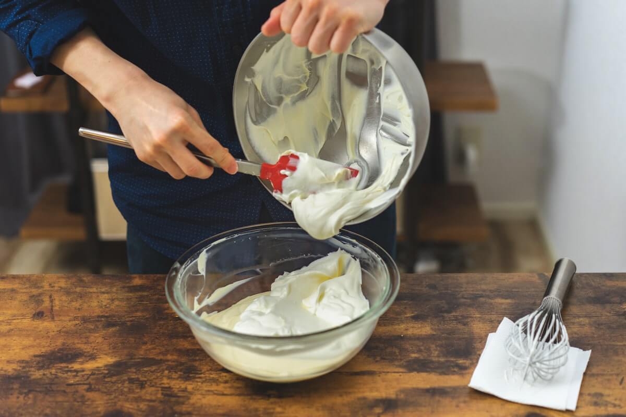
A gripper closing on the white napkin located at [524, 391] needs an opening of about 3.9 in.
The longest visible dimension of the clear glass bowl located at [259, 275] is 9.0 in.
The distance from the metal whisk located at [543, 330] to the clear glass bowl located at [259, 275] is 12.0 in.
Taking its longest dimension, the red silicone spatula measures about 11.3 in.
